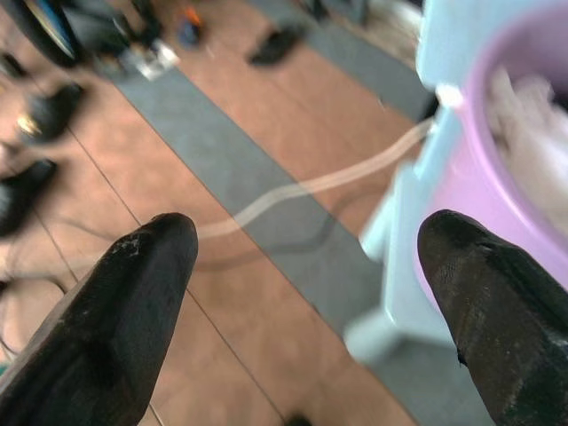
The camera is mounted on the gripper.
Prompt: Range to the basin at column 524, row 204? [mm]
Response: about 236 mm

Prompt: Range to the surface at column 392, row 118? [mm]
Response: about 975 mm

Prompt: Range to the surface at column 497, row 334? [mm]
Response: about 68 mm

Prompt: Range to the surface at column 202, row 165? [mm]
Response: about 945 mm

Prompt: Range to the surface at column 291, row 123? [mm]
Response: about 985 mm

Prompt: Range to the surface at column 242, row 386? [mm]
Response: about 727 mm

